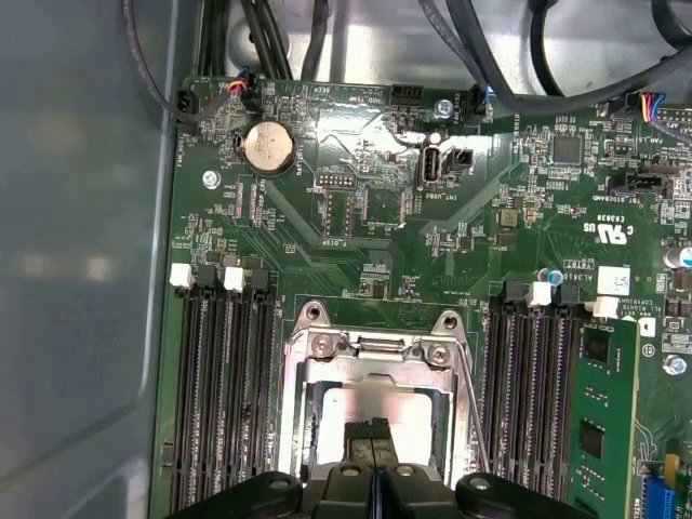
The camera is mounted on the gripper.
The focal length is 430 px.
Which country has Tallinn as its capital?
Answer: Estonia
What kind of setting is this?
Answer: It is the inside of a grey metal computer or server case.
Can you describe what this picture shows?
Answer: A black gripper reaches over a green computer motherboard with a metal processor socket, memory slots, a round coin battery and several dark cables.
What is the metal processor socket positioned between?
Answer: The socket sits between two banks of dark memory slots.
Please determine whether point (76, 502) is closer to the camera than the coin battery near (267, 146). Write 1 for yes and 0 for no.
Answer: 1
